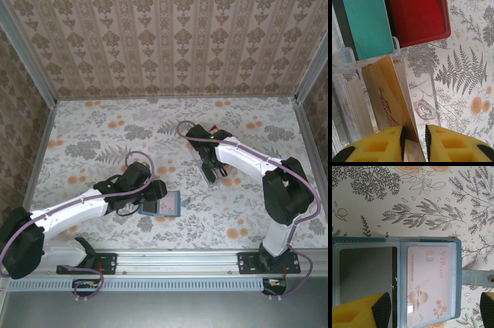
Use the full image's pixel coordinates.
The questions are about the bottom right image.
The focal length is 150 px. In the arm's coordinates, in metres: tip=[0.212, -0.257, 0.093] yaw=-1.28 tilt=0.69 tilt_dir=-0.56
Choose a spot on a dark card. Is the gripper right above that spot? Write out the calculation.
Dark card: at (366, 275)
Spot straight below the gripper: (400, 277)
Gap right in the image: about -0.033 m
Gap up in the image: about 0.010 m
Image right, in the arm's axes = (cos(yaw), sin(yaw)) = (cos(-1.28), sin(-1.28)) = (0.287, -0.958)
Image up, in the arm's axes = (-sin(yaw), cos(yaw)) = (0.958, 0.287)
Move = gap right * image right + gap up * image up = -0.033 * (0.287, -0.958) + 0.010 * (0.958, 0.287) = (0.000, 0.034) m
New position = tip + move = (0.212, -0.257) + (0.000, 0.034) = (0.212, -0.223) m
Distance to move = sqrt(0.000^2 + 0.034^2) = 0.034 m
Lined up (within 0.02 m)? 0.034 >= 0.02, so no
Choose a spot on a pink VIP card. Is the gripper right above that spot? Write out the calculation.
Pink VIP card: at (429, 286)
Spot straight below the gripper: (400, 277)
Gap right in the image: about 0.034 m
Gap up in the image: about -0.014 m
Image right, in the arm's axes = (cos(yaw), sin(yaw)) = (cos(-1.28), sin(-1.28)) = (0.287, -0.958)
Image up, in the arm's axes = (-sin(yaw), cos(yaw)) = (0.958, 0.287)
Move = gap right * image right + gap up * image up = 0.034 * (0.287, -0.958) + (-0.014) * (0.958, 0.287) = (-0.004, -0.037) m
New position = tip + move = (0.212, -0.257) + (-0.004, -0.037) = (0.208, -0.294) m
Distance to move = sqrt((-0.004)^2 + (-0.037)^2) = 0.037 m
Lined up (within 0.02 m)? 0.037 >= 0.02, so no
